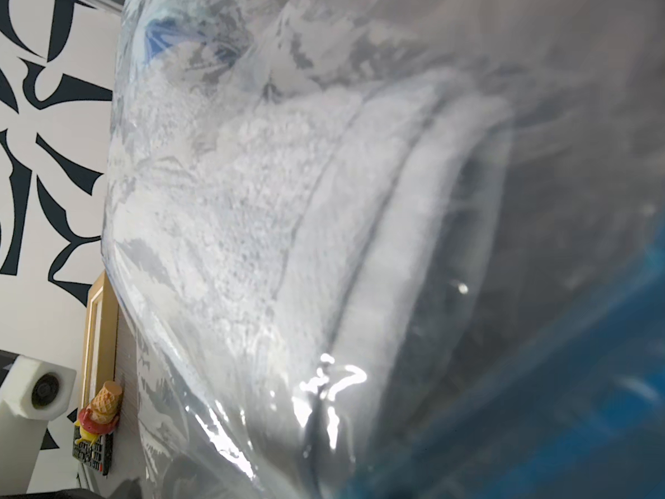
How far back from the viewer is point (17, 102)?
54.6 centimetres

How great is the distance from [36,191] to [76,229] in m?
0.082

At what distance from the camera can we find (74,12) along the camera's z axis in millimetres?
613

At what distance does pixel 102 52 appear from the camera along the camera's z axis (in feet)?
2.097

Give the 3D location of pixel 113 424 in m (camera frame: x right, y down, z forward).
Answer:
(-0.250, 0.186, 0.380)

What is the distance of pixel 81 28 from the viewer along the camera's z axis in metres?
0.618

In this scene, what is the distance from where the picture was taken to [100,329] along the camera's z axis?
0.437m

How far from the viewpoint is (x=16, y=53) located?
549 millimetres

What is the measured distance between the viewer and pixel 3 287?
20.26 inches

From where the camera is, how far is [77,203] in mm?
596

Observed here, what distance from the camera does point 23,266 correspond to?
0.534 meters

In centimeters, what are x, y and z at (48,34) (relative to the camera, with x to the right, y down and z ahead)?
(-47.4, -33.6, 58.2)

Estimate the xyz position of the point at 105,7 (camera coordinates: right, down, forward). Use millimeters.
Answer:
(-405, -401, 642)
